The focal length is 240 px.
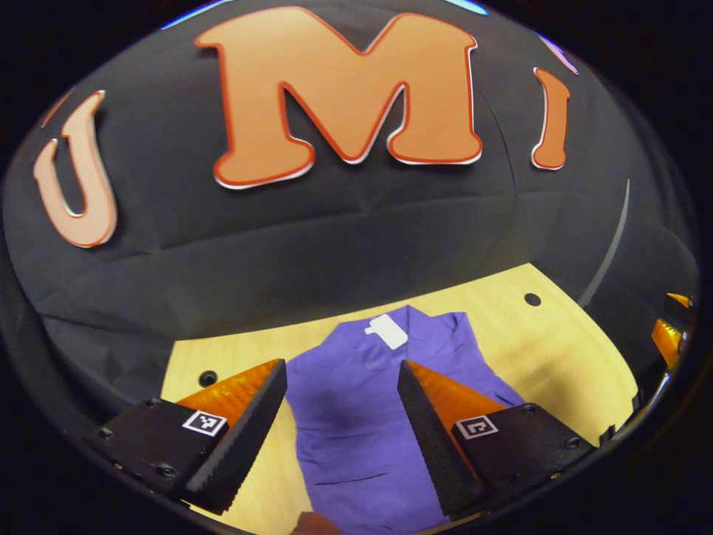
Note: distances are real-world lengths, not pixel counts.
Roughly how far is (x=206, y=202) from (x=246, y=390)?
281 mm

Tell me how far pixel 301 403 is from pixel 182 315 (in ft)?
1.09

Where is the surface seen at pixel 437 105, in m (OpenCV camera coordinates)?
(0.107, -0.236, 0.223)

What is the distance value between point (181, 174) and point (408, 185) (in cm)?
31.8

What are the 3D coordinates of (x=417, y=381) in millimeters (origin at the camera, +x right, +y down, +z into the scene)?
(34, 71, 114)

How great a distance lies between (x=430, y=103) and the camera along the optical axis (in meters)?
0.22

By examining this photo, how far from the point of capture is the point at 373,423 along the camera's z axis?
1.050 ft

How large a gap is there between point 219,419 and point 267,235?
308mm

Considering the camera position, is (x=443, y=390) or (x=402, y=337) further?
(x=402, y=337)

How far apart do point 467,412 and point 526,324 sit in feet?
1.80

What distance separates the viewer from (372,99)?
0.21 meters

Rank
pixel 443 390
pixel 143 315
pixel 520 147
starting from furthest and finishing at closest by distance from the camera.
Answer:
1. pixel 143 315
2. pixel 520 147
3. pixel 443 390

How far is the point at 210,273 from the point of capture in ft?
1.15

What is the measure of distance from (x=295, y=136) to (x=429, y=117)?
170 millimetres

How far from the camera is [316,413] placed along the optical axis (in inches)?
13.73

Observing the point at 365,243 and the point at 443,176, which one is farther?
the point at 365,243

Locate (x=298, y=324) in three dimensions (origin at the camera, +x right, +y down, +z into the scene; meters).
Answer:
(-0.139, 0.155, 0.543)

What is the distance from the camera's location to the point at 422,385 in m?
0.11

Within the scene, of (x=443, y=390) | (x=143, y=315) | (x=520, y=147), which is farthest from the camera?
(x=143, y=315)

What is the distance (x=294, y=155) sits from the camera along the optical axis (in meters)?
0.25

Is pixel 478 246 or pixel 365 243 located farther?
pixel 478 246

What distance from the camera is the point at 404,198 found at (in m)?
0.35

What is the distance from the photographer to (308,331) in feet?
1.73
